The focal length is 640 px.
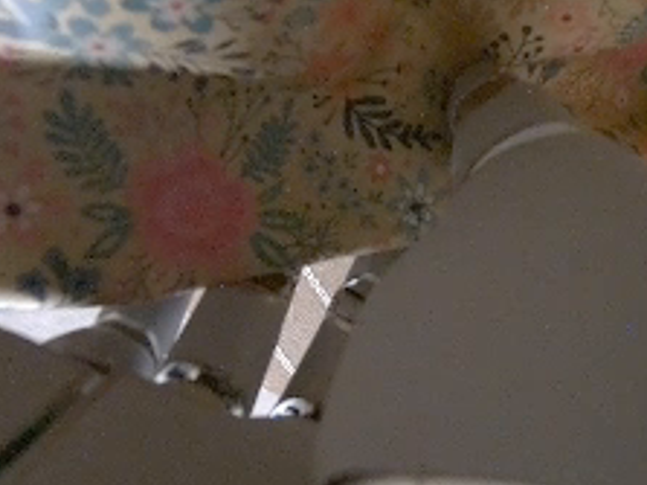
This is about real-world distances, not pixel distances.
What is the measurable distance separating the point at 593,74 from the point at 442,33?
0.038m

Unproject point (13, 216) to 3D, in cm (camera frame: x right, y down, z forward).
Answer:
(-4.6, -0.4, 10.5)

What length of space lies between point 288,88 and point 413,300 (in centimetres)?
5.9

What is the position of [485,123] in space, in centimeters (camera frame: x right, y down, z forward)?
(2.6, -1.7, 9.9)

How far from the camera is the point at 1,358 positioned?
0.235 ft

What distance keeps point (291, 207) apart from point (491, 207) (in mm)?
53

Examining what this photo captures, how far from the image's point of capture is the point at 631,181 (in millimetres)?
65

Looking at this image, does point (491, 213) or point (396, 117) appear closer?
point (491, 213)

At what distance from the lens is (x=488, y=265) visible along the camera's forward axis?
0.061 meters

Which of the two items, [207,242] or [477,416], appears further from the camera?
[207,242]

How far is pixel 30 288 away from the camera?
0.106m

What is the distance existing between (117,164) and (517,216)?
0.222 ft

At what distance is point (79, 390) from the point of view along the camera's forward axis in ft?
0.234

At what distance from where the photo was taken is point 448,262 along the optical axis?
0.064 meters

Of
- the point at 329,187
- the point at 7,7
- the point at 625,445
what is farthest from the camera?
the point at 329,187

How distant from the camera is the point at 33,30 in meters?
0.097

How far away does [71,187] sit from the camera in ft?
0.348

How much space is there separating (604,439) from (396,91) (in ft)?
0.260

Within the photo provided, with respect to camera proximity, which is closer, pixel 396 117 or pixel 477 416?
pixel 477 416

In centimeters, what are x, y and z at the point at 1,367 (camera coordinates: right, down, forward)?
(-3.3, 1.2, 7.1)

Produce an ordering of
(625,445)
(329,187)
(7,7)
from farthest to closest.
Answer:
(329,187) → (7,7) → (625,445)

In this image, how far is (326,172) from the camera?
116 mm

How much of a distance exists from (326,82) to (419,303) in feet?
0.198
